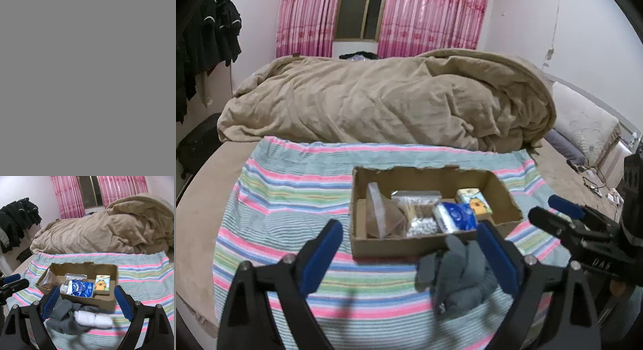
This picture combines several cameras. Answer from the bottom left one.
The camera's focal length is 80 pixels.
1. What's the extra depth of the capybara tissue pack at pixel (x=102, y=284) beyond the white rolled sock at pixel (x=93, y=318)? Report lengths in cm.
8.4 cm
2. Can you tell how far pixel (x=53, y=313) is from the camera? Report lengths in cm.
15.4 cm
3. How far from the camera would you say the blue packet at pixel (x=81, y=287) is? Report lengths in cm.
22.3 cm
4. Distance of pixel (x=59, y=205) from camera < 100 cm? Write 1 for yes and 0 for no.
0
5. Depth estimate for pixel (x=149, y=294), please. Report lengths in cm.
19.1 cm
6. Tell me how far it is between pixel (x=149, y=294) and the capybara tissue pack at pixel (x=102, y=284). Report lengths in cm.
16.0 cm
